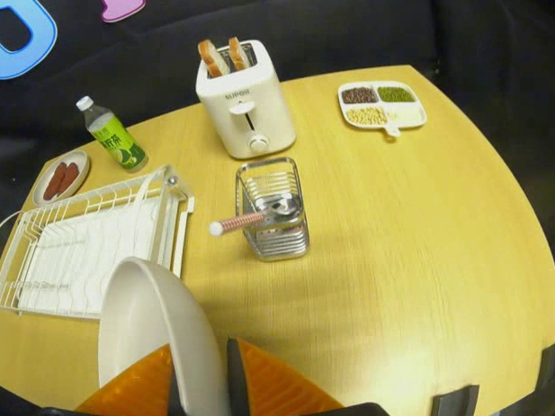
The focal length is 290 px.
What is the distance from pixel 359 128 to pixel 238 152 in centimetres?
22.0

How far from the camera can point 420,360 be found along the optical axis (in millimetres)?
249

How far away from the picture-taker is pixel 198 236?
0.422 metres

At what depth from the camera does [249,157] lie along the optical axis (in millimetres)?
502

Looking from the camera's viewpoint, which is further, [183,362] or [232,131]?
[232,131]

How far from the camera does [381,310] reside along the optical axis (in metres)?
0.299

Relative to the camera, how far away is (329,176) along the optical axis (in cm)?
44.3

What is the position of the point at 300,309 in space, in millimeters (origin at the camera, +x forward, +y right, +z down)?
(321, 31, 132)

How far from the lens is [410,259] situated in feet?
1.085

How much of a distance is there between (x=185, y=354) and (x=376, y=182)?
1.261ft

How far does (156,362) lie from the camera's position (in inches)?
3.93

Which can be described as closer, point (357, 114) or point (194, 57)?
point (357, 114)

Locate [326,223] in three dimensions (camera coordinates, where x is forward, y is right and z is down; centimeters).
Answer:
(39.2, 6.6, 2.3)

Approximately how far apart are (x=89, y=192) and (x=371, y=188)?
1.505 feet

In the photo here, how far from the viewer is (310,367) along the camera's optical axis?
27.3 centimetres

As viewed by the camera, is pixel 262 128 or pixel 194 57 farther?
pixel 194 57

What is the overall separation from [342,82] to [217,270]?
538 mm
